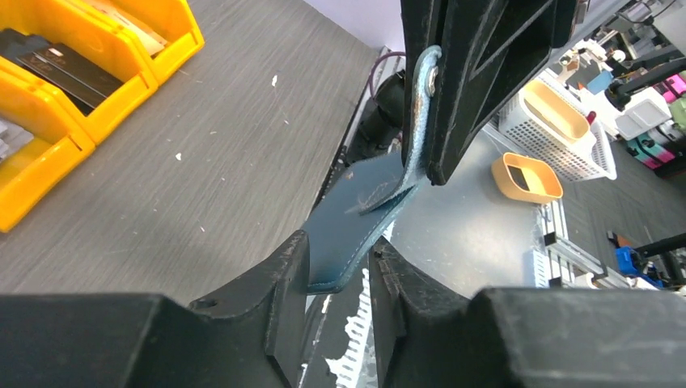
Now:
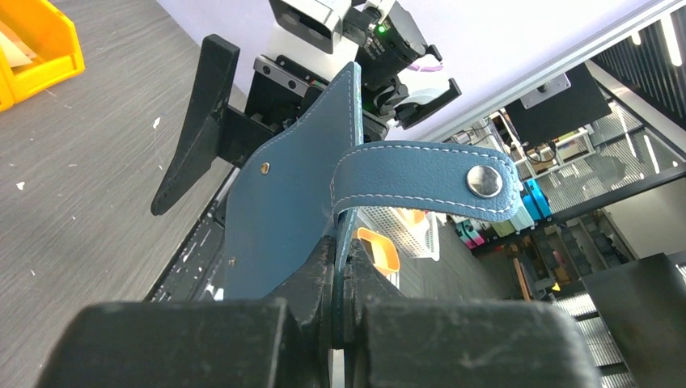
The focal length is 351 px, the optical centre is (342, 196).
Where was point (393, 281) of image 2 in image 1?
[555, 212]
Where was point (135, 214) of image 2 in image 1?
[273, 169]
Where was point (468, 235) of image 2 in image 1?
[648, 152]
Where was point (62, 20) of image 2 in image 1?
[179, 2]
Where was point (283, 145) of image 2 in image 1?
moved
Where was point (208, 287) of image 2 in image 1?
hidden
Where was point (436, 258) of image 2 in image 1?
[613, 176]
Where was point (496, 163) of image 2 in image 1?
moved
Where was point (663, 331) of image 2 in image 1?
out of view
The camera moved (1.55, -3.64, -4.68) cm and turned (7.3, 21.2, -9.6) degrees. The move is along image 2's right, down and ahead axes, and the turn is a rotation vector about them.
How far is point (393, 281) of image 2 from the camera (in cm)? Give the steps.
Match in image 1: (555, 212)
Lens distortion: small
With the camera's turn undone = (555, 212) rotated by (-7.3, -21.2, 9.6) degrees = (398, 274)
Disparity in y = 274 - 281 = -7 px, too small to triangulate
Estimated depth ≈ 100.5 cm
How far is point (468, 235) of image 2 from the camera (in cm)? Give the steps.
Match in image 1: (648, 152)
Lens distortion: small
With the camera's turn undone = (648, 152) rotated by (-7.3, -21.2, 9.6) degrees = (468, 233)
Disparity in y = 233 - 235 = -2 px, too small to triangulate
Estimated depth ≈ 482.7 cm
